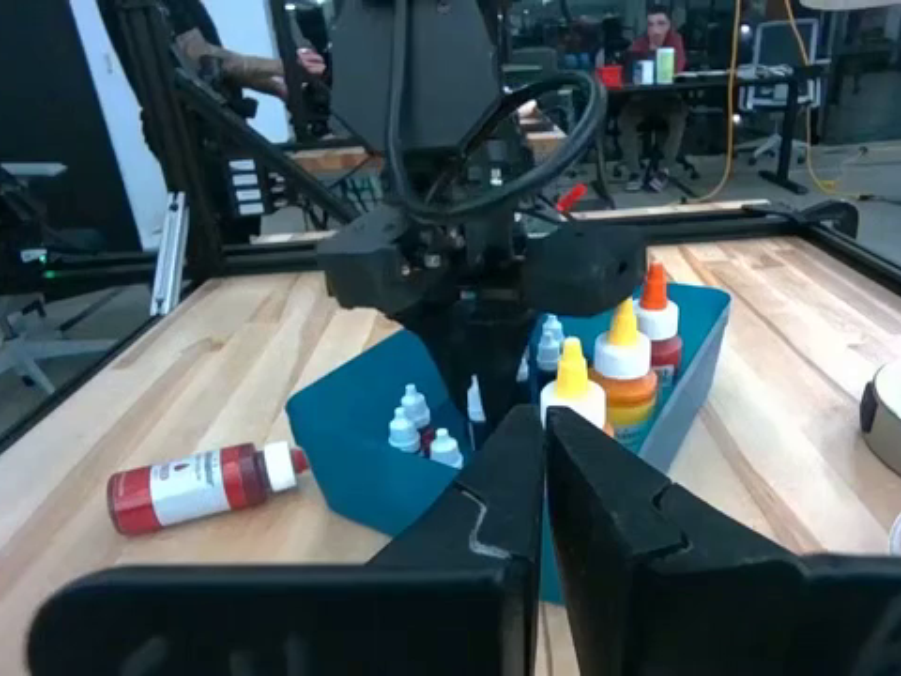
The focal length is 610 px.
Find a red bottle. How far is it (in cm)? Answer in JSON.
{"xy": [216, 481], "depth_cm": 32.8}
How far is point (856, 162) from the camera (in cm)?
396.5
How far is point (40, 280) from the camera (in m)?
0.743
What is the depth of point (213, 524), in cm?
33.6
